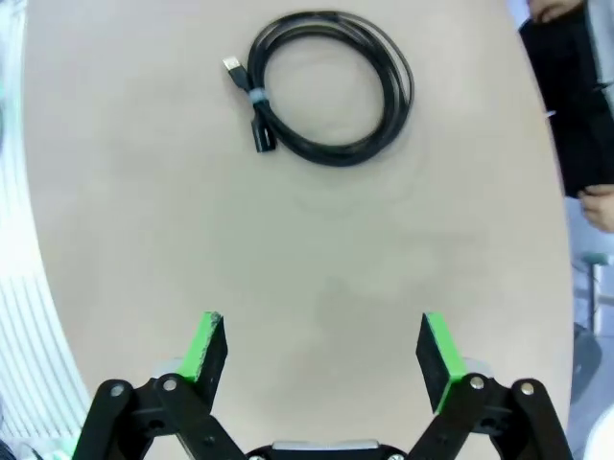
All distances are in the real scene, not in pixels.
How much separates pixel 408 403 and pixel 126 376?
0.299 metres

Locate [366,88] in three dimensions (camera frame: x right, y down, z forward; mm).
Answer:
(56, -144, 311)

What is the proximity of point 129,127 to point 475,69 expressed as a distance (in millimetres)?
370

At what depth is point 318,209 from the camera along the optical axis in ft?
1.026

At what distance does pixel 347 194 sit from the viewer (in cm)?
31.5

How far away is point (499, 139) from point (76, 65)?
467mm

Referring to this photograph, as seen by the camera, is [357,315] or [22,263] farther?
[22,263]

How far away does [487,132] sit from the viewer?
1.079 ft

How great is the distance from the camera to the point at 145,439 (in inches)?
3.42

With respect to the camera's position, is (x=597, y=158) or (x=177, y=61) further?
(x=597, y=158)

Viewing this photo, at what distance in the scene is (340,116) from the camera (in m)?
0.310

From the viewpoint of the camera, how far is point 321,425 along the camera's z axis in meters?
0.324

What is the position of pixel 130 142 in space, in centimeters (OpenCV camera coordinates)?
(-16.8, -8.9, 28.9)

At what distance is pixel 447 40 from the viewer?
0.318 metres

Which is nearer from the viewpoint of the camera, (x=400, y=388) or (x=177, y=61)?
(x=177, y=61)

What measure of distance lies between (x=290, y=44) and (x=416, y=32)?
5.48 inches

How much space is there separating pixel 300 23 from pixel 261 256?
23.3cm

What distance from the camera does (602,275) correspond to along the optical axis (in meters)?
1.382

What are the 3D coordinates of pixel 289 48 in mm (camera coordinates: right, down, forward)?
(-19, -183, 300)

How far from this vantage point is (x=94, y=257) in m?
0.290

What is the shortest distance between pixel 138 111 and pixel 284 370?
0.287m
